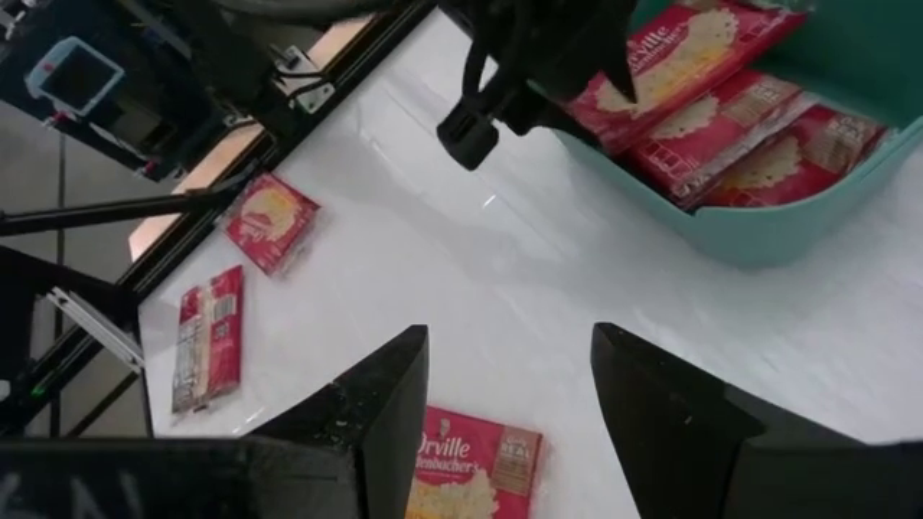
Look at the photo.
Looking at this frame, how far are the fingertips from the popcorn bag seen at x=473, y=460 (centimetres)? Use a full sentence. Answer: Distance from the claw tips to the popcorn bag seen at x=473, y=460 is estimated at 27.7 centimetres.
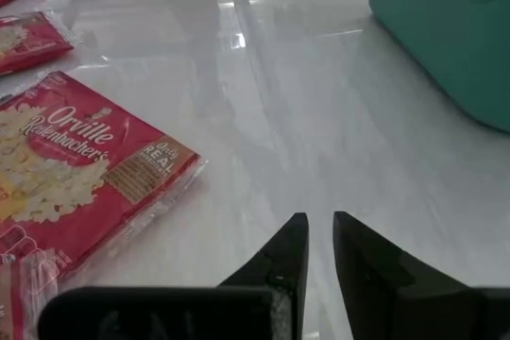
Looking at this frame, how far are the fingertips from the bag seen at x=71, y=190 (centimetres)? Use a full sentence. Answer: Distance from the claw tips to the bag seen at x=71, y=190 is estimated at 14.0 centimetres.
